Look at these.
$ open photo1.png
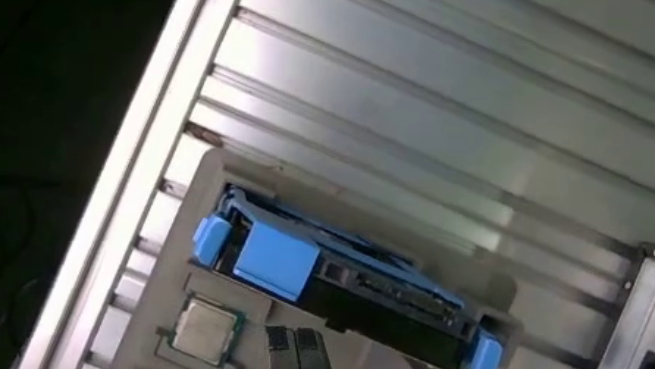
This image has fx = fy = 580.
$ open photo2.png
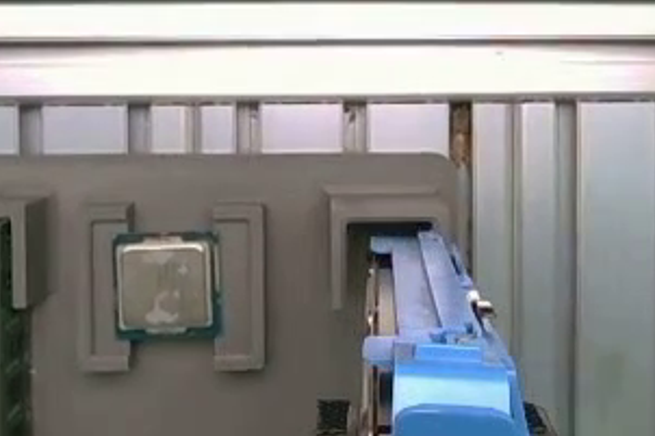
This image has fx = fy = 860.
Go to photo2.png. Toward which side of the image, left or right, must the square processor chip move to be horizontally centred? Right.
